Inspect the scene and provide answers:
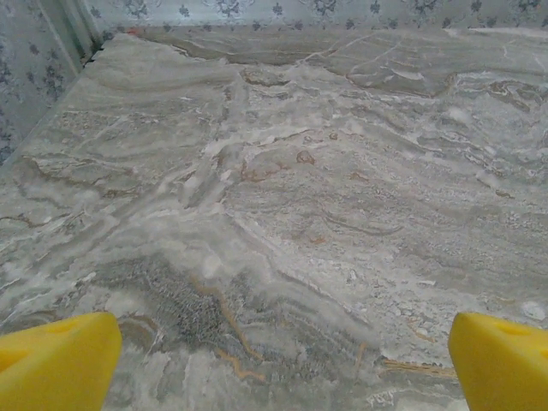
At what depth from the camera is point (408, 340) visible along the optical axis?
0.167m

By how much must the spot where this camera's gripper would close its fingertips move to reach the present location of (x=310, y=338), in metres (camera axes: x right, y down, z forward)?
(0.017, 0.033, 0.076)

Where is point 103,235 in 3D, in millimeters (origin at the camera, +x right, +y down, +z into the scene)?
(-108, 19, 213)

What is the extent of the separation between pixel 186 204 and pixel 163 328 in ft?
0.276

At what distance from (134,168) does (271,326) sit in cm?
15.8

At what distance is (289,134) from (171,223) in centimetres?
11.7

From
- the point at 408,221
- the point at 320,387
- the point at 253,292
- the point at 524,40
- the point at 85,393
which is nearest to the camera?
the point at 85,393

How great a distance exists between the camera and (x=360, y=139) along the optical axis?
10.39 inches

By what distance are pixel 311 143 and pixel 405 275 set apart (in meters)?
0.123

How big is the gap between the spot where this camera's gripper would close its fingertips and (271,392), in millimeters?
80

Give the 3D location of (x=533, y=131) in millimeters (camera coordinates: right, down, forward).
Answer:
(204, -58, 260)

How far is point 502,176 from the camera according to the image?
23.2 cm

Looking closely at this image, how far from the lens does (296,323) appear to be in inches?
6.86

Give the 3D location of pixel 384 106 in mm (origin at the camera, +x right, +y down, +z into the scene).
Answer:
(98, -86, 290)

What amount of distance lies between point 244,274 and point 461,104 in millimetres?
238

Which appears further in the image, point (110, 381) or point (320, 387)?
point (320, 387)

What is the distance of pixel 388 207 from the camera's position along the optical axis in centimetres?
22.0

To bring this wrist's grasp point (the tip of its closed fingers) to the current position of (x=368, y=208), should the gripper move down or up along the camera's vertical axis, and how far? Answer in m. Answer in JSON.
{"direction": "up", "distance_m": 0.033}

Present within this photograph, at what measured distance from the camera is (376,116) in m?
0.281

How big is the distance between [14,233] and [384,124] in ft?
0.918

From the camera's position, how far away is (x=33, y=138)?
28.0 centimetres

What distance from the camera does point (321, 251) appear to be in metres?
0.201

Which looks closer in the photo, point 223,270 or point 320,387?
point 320,387

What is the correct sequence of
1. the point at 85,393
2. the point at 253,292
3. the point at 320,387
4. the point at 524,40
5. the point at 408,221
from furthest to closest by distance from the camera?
the point at 524,40, the point at 408,221, the point at 253,292, the point at 320,387, the point at 85,393

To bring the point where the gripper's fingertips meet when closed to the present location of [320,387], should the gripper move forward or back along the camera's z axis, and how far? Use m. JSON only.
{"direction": "forward", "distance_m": 0.062}

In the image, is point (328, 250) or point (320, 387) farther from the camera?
point (328, 250)

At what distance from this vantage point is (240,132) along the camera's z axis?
0.901ft
